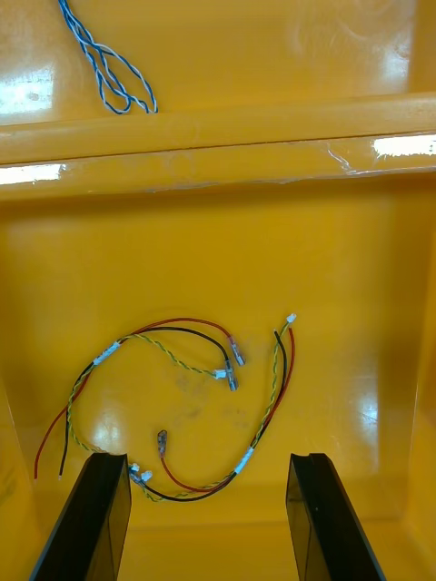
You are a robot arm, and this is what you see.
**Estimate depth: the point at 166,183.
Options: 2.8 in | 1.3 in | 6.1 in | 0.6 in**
6.1 in

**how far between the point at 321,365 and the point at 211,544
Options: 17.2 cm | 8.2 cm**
17.2 cm

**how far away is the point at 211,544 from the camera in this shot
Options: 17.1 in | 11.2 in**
11.2 in

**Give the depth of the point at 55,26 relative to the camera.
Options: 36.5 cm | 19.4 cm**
19.4 cm

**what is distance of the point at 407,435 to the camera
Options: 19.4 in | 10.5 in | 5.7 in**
10.5 in

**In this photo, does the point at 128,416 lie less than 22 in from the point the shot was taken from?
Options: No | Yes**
Yes

